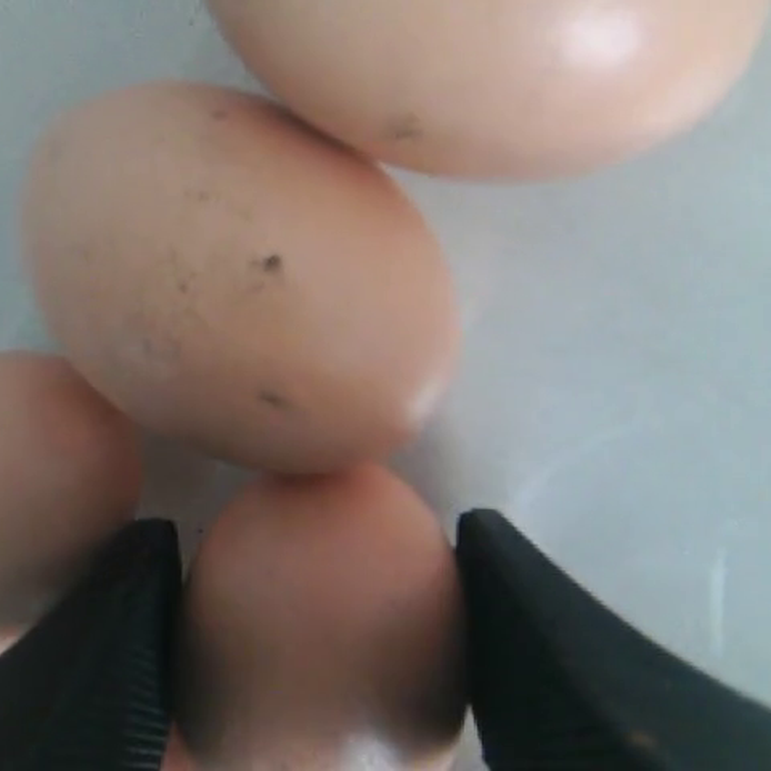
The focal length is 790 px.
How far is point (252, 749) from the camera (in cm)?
8.9
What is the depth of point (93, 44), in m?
0.127
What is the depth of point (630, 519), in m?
0.124
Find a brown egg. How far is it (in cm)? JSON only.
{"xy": [238, 277], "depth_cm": 8.1}
